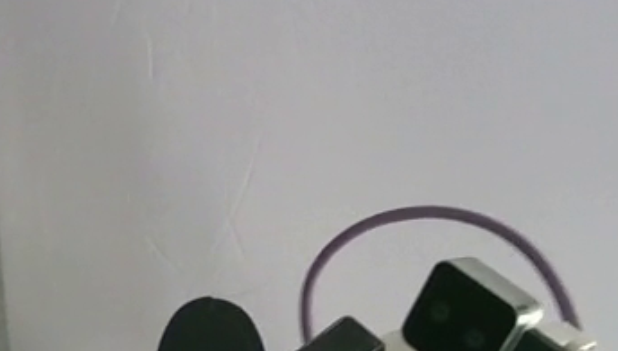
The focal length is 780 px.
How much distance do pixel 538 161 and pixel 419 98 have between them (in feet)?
0.459

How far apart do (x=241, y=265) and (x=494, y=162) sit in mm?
285

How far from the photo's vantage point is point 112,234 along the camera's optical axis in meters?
0.813

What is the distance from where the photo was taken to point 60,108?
80.3 cm

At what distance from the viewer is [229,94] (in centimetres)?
82.0

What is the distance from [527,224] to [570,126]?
10.7 cm

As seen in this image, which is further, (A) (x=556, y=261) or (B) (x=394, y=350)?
(A) (x=556, y=261)

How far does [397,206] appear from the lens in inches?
32.91

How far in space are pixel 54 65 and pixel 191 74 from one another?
142 millimetres

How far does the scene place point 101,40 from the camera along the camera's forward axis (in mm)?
807

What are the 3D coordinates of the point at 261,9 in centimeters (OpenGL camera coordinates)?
(-5.2, 16.7, -82.1)

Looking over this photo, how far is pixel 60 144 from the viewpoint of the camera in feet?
2.637

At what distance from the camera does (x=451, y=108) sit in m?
0.836

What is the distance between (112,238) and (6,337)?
15.2cm

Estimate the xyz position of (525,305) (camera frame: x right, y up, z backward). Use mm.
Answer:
(82, -51, -306)

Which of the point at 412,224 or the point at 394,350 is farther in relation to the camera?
the point at 412,224

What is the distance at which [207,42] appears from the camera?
2.681 feet

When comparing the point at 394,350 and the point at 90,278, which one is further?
the point at 90,278

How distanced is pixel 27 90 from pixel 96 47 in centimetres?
8.4

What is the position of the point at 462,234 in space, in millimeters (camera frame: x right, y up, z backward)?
(159, -65, -841)

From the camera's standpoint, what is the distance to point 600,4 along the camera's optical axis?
2.759ft
